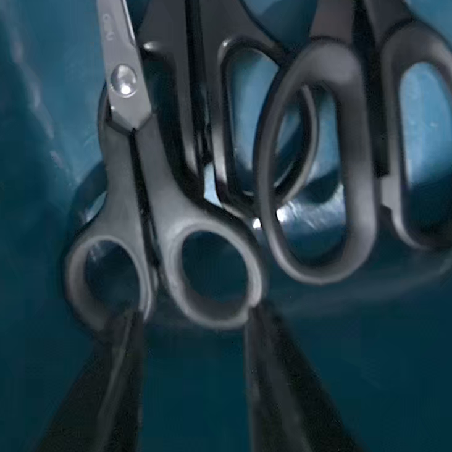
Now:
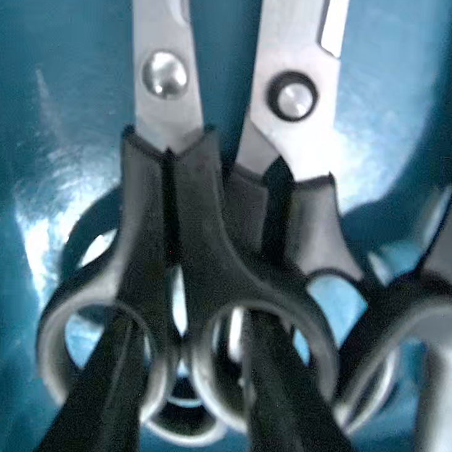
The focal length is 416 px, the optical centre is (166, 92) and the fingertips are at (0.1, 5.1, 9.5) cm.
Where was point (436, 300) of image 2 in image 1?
[322, 43]
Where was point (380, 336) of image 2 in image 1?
[284, 77]
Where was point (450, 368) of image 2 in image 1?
[350, 105]
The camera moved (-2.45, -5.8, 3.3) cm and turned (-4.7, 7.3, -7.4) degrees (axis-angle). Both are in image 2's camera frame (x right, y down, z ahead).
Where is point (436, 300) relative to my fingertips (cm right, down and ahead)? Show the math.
In image 1: (322, 43)
Lens distortion: small
Corrected for the turn = (322, 43) rotated by (4.7, -7.3, 7.4) degrees = (272, 27)
Shift in y = 27 - 300 = -273 px
Pixels from centre = 27 - 92 = -65 px
Depth = (focal length × move down - pixels from centre × move ahead) / shift = (416 × (-5.8) - (-65) × 3.3) / (-273) = (-2412.8 - (-214.5)) / (-273) = -2198.3 / (-273) = 8.1 cm
Right of the camera ≈ 5.2 cm
Down from the camera ≈ 3.8 cm
Offset = (right, down, depth) - fingertips = (5.2, 3.8, 8.1) - (0.1, 5.1, 9.5) = (5.1, -1.3, -1.4) cm
If I closed now, would that point be between the fingertips? no
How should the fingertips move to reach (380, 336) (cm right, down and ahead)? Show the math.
In image 1: (284, 77)
Lens distortion: small
Corrected for the turn = (284, 77) rotated by (4.7, -7.3, 7.4) degrees = (232, 55)
Shift in y = 55 - 336 = -281 px
Pixels from centre = 55 - 92 = -37 px
Depth = (focal length × move down - pixels from centre × move ahead) / shift = (416 × (-5.8) - (-37) × 3.3) / (-281) = (-2412.8 - (-122.1)) / (-281) = -2290.7 / (-281) = 8.2 cm
Right of the camera ≈ 4.2 cm
Down from the camera ≈ 4.5 cm
Offset = (right, down, depth) - fingertips = (4.2, 4.5, 8.2) - (0.1, 5.1, 9.5) = (4.1, -0.6, -1.3) cm
If I closed now, would that point be between the fingertips? maybe
